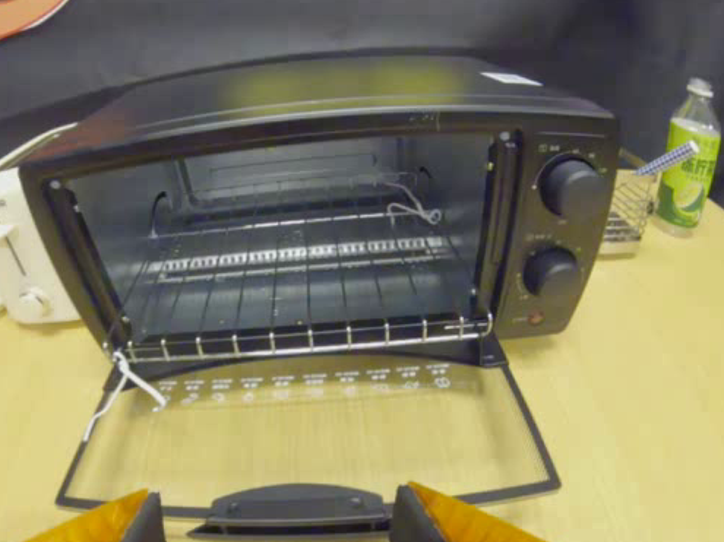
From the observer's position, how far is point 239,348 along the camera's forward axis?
0.284 metres

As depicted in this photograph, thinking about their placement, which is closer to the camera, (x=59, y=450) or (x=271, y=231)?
(x=59, y=450)

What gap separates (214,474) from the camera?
0.768 ft

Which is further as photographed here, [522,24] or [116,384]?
[522,24]

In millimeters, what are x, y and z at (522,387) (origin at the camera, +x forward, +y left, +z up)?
(291, -107, -83)

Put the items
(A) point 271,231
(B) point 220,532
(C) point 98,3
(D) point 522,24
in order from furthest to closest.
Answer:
1. (D) point 522,24
2. (C) point 98,3
3. (A) point 271,231
4. (B) point 220,532

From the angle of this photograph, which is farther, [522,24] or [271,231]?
[522,24]

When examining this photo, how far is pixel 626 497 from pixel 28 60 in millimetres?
850

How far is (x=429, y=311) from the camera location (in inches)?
12.05

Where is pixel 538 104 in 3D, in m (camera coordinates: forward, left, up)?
(0.222, -0.094, 0.099)

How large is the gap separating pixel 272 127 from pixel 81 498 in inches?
9.64

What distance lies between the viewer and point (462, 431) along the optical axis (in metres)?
0.260

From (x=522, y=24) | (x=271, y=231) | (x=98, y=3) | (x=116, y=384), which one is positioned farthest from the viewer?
(x=522, y=24)

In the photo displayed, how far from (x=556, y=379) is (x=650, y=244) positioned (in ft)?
0.901

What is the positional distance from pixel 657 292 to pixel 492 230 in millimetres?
239

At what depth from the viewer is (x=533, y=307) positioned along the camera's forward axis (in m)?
0.293

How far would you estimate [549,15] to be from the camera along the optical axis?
0.589 metres

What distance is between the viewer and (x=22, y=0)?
0.459 metres

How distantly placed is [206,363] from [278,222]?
0.152m

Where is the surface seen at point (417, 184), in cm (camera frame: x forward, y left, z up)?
(42.1, -5.1, 8.8)

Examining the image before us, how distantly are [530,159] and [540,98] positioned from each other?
0.045 meters

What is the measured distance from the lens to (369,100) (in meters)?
0.225

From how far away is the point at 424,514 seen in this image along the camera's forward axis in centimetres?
11.6
